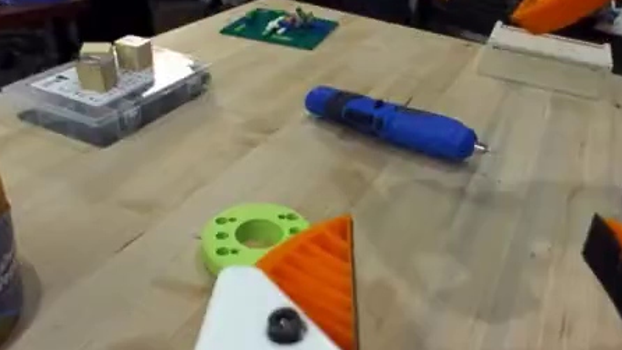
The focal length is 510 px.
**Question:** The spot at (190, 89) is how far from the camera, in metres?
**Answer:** 0.650 metres.

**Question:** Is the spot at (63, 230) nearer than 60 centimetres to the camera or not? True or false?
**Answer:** True.

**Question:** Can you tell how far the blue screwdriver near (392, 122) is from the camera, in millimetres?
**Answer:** 563 millimetres.

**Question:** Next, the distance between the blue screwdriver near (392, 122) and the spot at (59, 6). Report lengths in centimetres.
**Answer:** 110.1 centimetres.

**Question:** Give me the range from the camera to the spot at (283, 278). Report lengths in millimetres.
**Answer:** 136 millimetres.

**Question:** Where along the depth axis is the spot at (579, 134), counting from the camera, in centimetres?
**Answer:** 64.1 centimetres.

